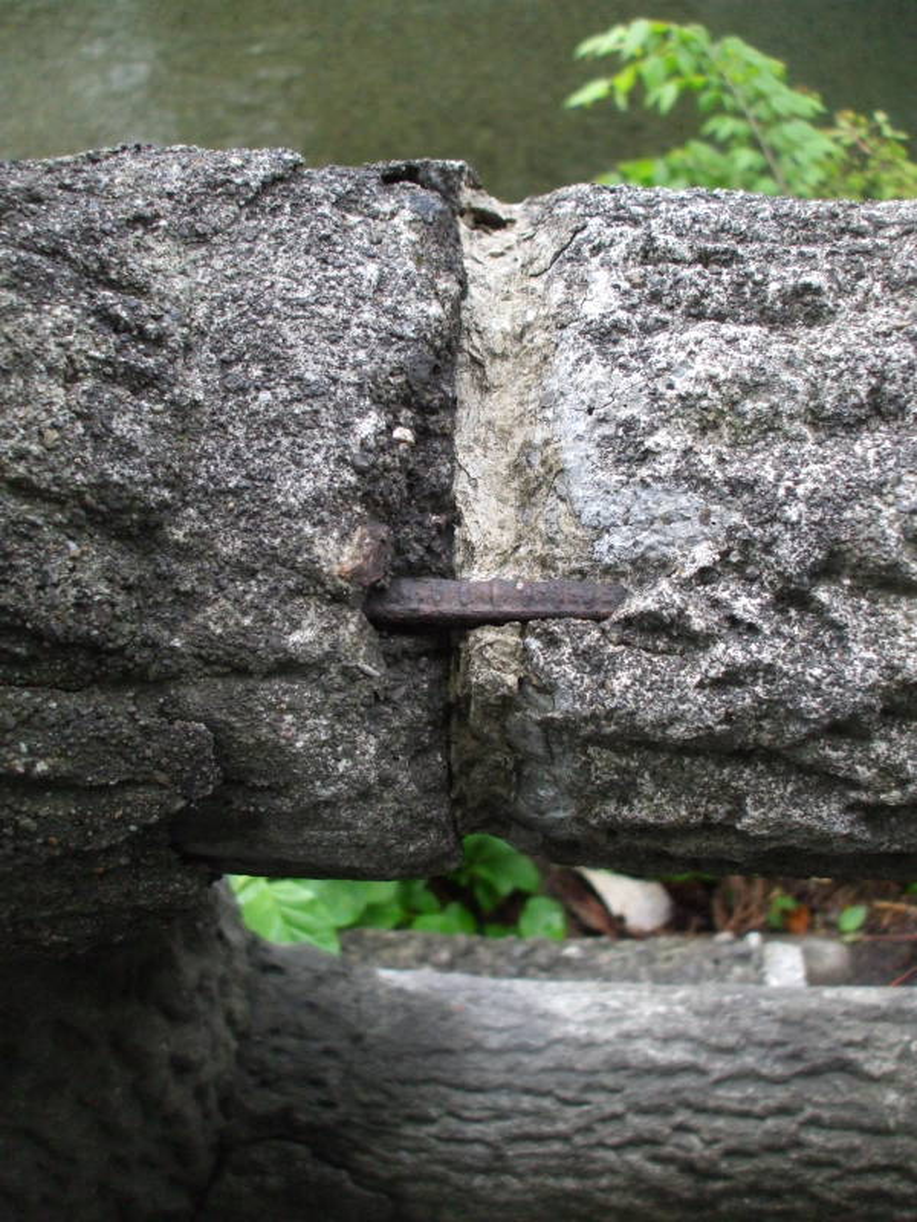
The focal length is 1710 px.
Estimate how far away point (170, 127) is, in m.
0.651
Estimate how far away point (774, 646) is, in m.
0.506
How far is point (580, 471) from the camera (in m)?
0.521
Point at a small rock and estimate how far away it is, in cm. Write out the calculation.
Position in the image: (631, 898)
Opposite edges: (576, 868), (668, 920)
Span in the image = √((668 − 576)² + (920 − 868)²) = 106 px
Actual span ≈ 6.1 cm
Depth = focal length × actual span / span in the image = 1710 × 6.1 / 106 = 98.4 cm
